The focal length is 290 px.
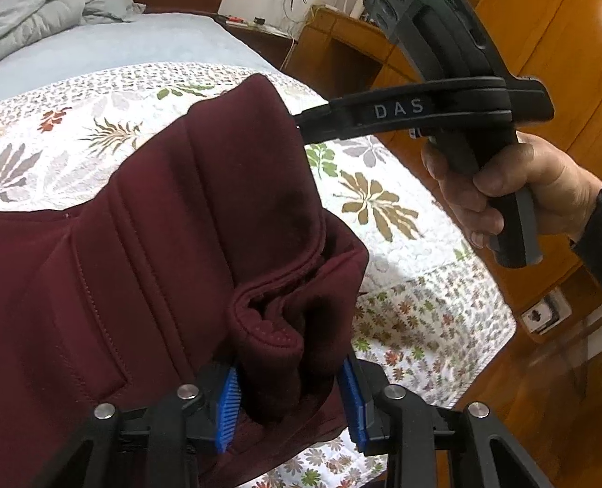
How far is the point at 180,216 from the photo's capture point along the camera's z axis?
0.109 metres

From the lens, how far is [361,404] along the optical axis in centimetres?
7.2

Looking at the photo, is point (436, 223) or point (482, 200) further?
point (436, 223)

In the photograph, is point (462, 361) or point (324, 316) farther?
point (462, 361)

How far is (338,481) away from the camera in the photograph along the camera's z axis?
0.151 meters

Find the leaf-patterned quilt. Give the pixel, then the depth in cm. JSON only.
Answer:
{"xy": [384, 208], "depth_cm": 38.1}

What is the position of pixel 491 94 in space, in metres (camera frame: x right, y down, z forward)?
(0.076, -0.062, 0.085)

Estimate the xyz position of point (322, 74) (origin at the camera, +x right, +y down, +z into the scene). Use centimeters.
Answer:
(15.9, -119.9, 176.5)

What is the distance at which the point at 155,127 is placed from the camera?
32.6cm

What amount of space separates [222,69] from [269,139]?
0.604 m

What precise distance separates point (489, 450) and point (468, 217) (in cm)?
14.7

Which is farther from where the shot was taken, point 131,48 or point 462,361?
point 131,48

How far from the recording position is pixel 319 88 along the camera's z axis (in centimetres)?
182.9

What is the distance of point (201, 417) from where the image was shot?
65 millimetres

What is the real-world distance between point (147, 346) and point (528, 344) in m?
1.589

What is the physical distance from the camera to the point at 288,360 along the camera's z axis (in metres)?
0.085

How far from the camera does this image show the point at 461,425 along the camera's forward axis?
0.060 m

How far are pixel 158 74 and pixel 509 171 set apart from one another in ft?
1.976

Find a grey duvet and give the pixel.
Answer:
(2, 26)
